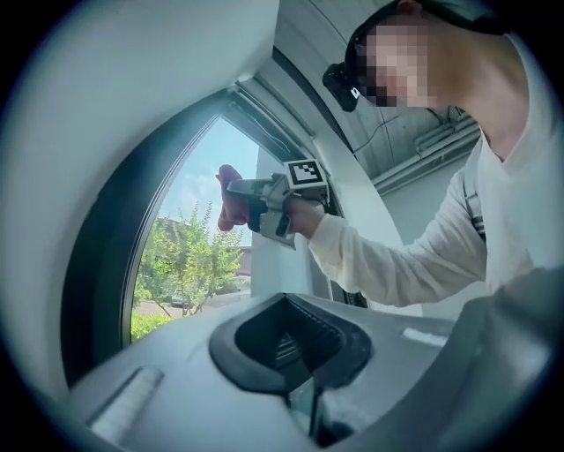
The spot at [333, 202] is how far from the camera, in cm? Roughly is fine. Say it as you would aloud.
seventy-five centimetres

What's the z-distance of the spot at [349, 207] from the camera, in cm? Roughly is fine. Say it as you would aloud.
seventy centimetres

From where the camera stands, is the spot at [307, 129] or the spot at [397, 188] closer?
the spot at [307, 129]

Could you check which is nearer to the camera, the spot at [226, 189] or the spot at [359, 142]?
the spot at [226, 189]

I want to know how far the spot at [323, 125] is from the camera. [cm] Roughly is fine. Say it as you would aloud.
one hundred nine centimetres

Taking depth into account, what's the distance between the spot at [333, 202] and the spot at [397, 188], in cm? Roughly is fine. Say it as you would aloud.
one hundred ninety-three centimetres

